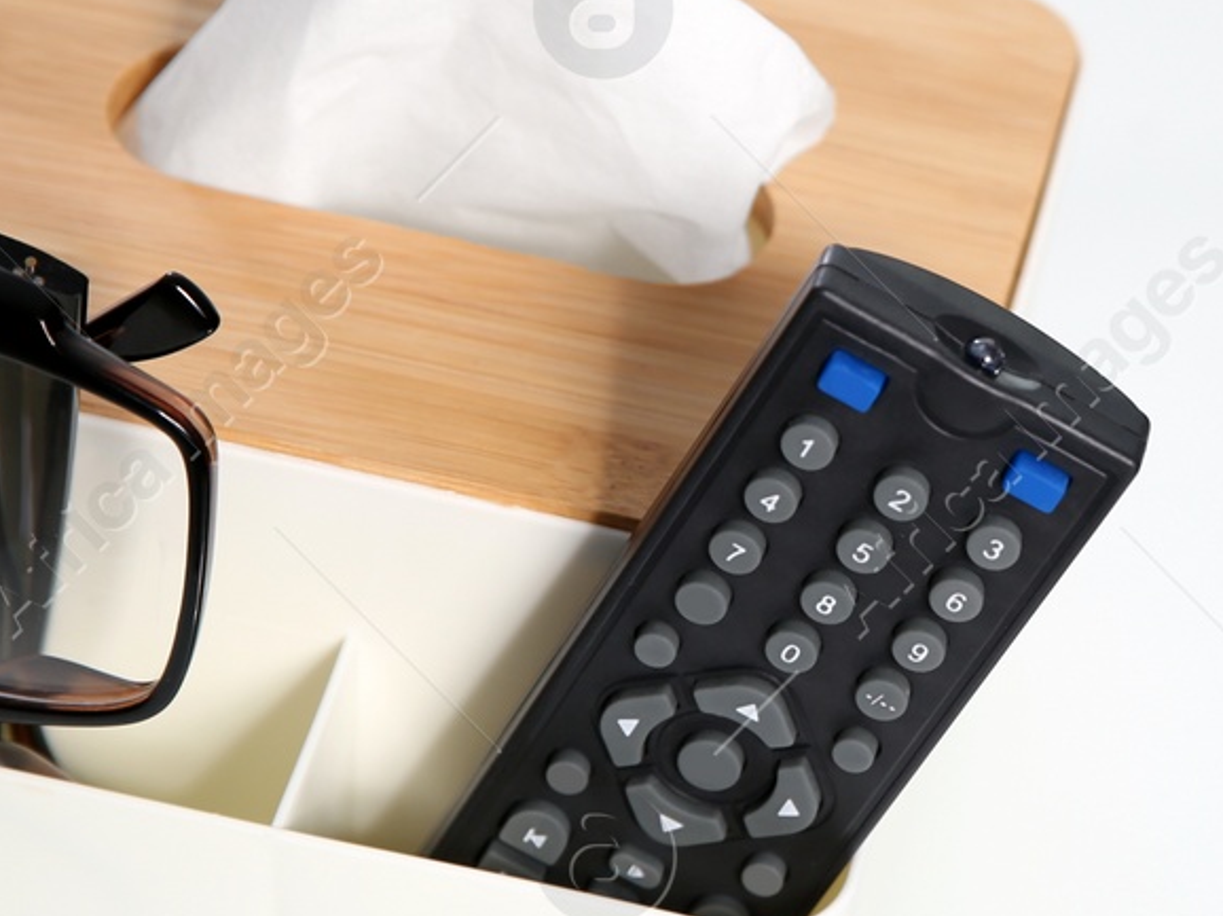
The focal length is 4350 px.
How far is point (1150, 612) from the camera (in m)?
0.73
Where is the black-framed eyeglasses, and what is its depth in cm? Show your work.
Position in the image: (39, 508)
Endpoints: (17, 766), (64, 265)
Size in the image = sqrt((64 - 17)^2 + (766 - 265)^2) = 503 px
Actual size: about 7.2 cm
Depth = focal length * actual size / size in the image = 4350 * 7.2 / 503 = 62.3 cm
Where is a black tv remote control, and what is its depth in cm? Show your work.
Position in the image: (807, 599)
Endpoints: (570, 885), (1037, 328)
Size in the image = sqrt((1037 - 570)^2 + (885 - 328)^2) = 727 px
Actual size: about 10.2 cm
Depth = focal length * actual size / size in the image = 4350 * 10.2 / 727 = 61.0 cm
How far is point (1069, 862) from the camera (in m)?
0.69
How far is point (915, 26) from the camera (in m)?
0.72
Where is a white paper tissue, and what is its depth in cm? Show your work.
Position in the image: (491, 49)
Endpoints: (221, 7), (830, 108)
Size in the image = sqrt((830 - 221)^2 + (108 - 7)^2) = 617 px
Actual size: about 9.5 cm
Depth = focal length * actual size / size in the image = 4350 * 9.5 / 617 = 67.0 cm
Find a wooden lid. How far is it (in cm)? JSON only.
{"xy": [288, 278], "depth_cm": 65.3}
